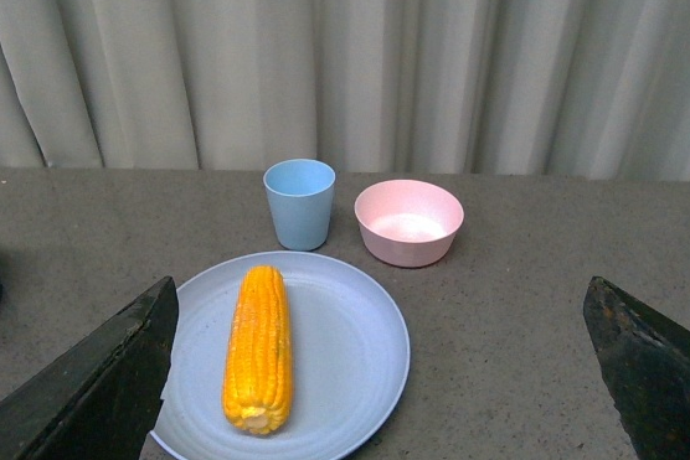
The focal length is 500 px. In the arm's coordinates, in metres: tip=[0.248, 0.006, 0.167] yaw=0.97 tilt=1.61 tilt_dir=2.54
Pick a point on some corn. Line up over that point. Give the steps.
Corn: pixel (257, 382)
Going straight down, the gripper lands: below the picture
Error right in the picture ≈ -0.066 m
Error up in the picture ≈ 0.163 m
Picture right, in the arm's axes = (cos(yaw), sin(yaw)) = (cos(0.97), sin(0.97)) = (0.565, 0.825)
Picture up, in the arm's axes = (-sin(yaw), cos(yaw)) = (-0.825, 0.565)
Move = error right · picture right + error up · picture up = -0.066 · (0.565, 0.825) + 0.163 · (-0.825, 0.565) = (-0.172, 0.038) m
New position = tip + move = (0.248, 0.006) + (-0.172, 0.038) = (0.076, 0.044) m
Length of the move = √((-0.172)² + 0.038²) = 0.176 m
Lined up already (within 0.02 m)? 0.176 ≥ 0.02, so no
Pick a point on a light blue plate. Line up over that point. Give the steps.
Light blue plate: pixel (350, 340)
Going straight down, the gripper lands: below the picture
Error right in the picture ≈ 0.002 m
Error up in the picture ≈ 0.241 m
Picture right, in the arm's axes = (cos(yaw), sin(yaw)) = (cos(0.97), sin(0.97)) = (0.565, 0.825)
Picture up, in the arm's axes = (-sin(yaw), cos(yaw)) = (-0.825, 0.565)
Move = error right · picture right + error up · picture up = 0.002 · (0.565, 0.825) + 0.241 · (-0.825, 0.565) = (-0.198, 0.138) m
New position = tip + move = (0.248, 0.006) + (-0.198, 0.138) = (0.050, 0.144) m
Length of the move = √((-0.198)² + 0.138²) = 0.241 m
Lined up already (within 0.02 m)? 0.241 ≥ 0.02, so no
